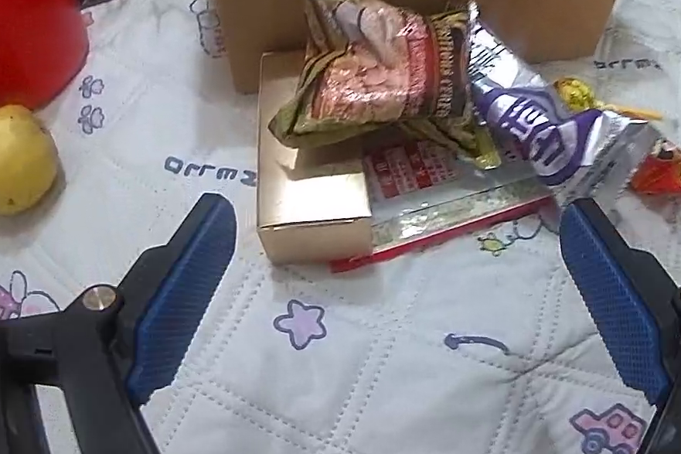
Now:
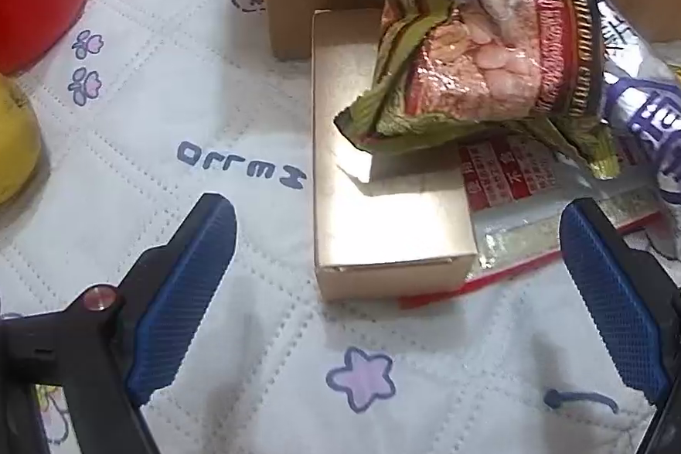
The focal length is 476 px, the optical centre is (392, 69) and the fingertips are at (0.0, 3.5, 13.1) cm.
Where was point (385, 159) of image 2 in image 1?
[305, 152]
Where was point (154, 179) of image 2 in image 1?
[147, 186]
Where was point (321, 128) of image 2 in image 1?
[264, 137]
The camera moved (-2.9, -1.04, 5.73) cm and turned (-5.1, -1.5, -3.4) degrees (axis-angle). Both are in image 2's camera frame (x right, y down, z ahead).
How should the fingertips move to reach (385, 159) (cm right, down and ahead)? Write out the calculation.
Match in image 1: (305, 152)
Lens distortion: small
Corrected for the turn = (305, 152) rotated by (5.1, 1.5, 3.4) degrees = (315, 104)
Shift in x = 315 - 385 = -70 px
Pixels from centre = 315 - 392 = -77 px
Depth = (focal length · move right - pixels from centre · move ahead) / shift = (476 · (-2.9) - (-77) · 5.73) / (-70) = (-1380.4 - (-441.21)) / (-70) = -939.19 / (-70) = 13.4 cm
Right of the camera = (x - centre x) · depth / focal length = (385 - 392) · 13.4 / 476 = -0.2 cm
Down from the camera = (y - centre y) · depth / focal length = (159 - 69) · 13.4 / 476 = 2.5 cm
Offset = (right, down, depth) - fingertips = (-0.2, 2.5, 13.4) - (0.0, 3.5, 13.1) = (-0.2, -1.0, 0.3) cm
Between the fingers? maybe
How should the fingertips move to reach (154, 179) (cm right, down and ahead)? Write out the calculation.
Match in image 1: (147, 186)
Lens distortion: noticeable, but triangulation still works here
Corrected for the turn = (147, 186) rotated by (5.1, 1.5, 3.4) degrees = (161, 127)
Shift in y = 127 - 179 = -52 px
Pixels from centre = 127 - 69 = 58 px
Depth = (focal length · move down - pixels from centre · move ahead) / shift = (476 · (-1.04) - 58 · 5.73) / (-52) = (-495.04 - 332.34) / (-52) = -827.38 / (-52) = 15.9 cm
Right of the camera ≈ -8.9 cm
Down from the camera ≈ 4.1 cm
Offset = (right, down, depth) - fingertips = (-8.9, 4.1, 15.9) - (0.0, 3.5, 13.1) = (-8.9, 0.6, 2.8) cm
Between the fingers? no
